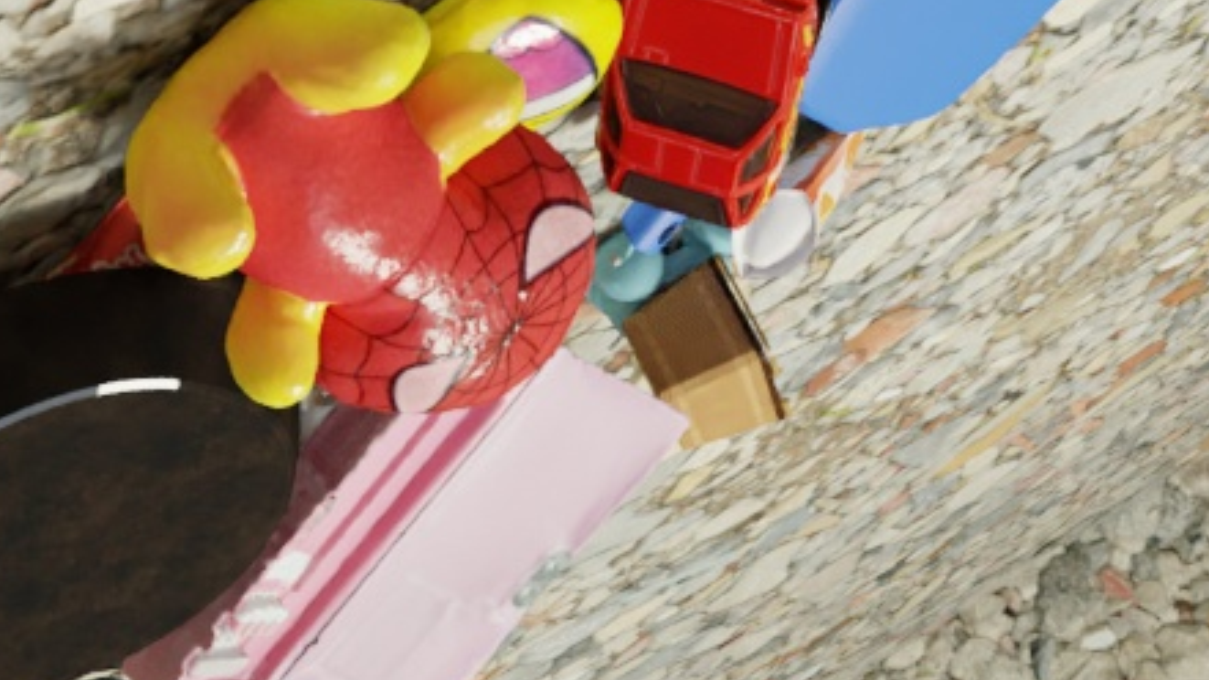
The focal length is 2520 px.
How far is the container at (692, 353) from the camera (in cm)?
128.0
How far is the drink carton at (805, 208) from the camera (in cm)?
125.6
